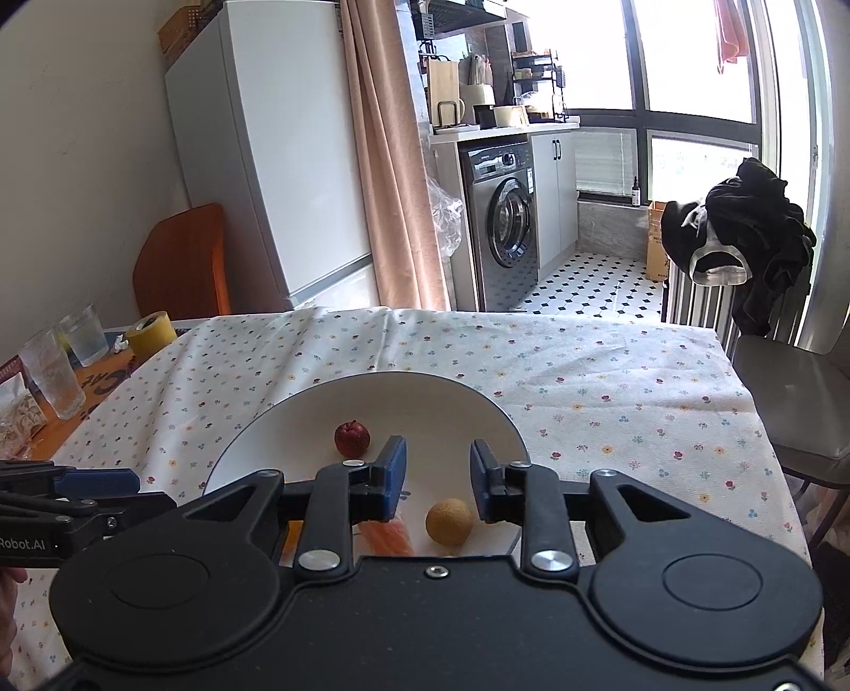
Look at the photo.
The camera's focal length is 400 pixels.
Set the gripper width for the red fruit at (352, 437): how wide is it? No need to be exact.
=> 3 cm
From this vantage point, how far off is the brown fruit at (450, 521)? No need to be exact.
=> 20 cm
